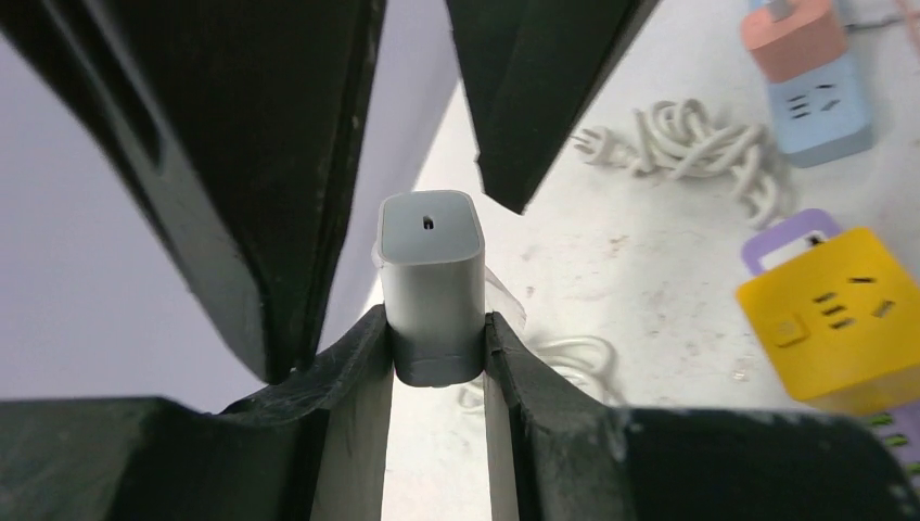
- If a tool must reach the yellow cube socket at (x=832, y=304) from the side facing the grey charger at (x=430, y=232), is that left or right, from the camera's view?
(A) left
(B) right
- A
- I want a half-size crop that excludes the purple power strip at (x=783, y=241). Which half do I discard, left or right?
(A) right
(B) left
- A
- To set a cup at the far right of the pair in the image, next to which object should it go, the purple power strip at (x=783, y=241) or the grey charger at (x=430, y=232)?
(A) the purple power strip
(B) the grey charger
- A
